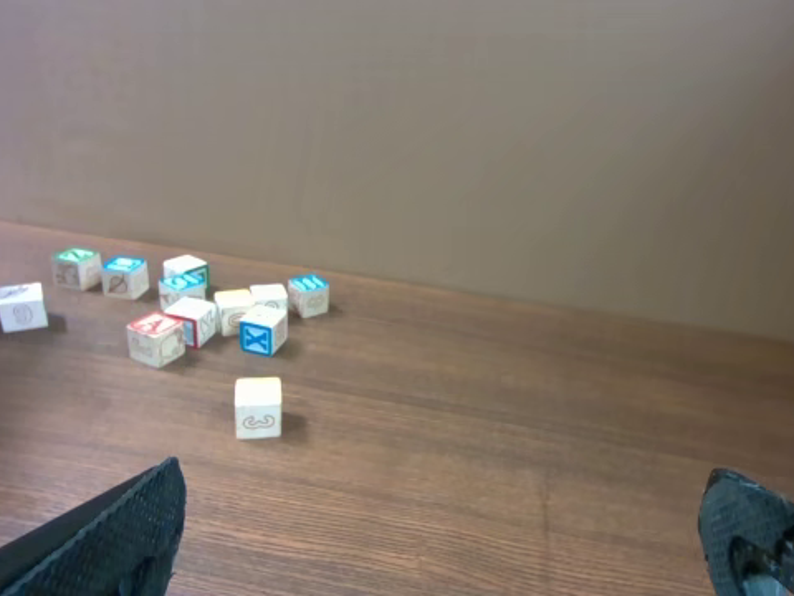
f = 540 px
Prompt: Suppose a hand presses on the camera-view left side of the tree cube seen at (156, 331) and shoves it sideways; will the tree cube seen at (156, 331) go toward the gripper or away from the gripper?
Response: toward the gripper

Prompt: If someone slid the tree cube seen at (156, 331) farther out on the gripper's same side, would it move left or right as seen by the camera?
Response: left

